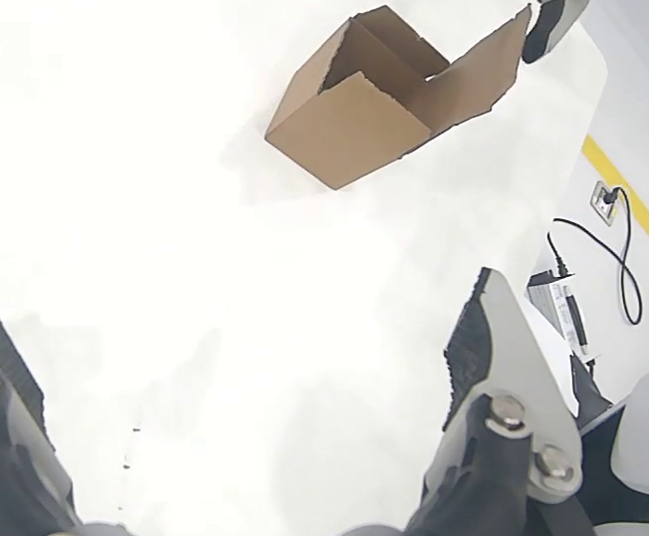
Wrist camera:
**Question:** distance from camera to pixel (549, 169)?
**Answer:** 0.613 meters

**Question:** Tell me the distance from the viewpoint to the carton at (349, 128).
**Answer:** 0.352 meters

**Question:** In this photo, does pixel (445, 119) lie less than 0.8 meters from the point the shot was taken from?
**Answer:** yes

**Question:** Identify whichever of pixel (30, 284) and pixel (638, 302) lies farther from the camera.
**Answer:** pixel (638, 302)

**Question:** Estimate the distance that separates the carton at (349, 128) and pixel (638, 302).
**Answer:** 1.775 meters

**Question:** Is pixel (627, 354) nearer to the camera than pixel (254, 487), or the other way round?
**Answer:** pixel (254, 487)

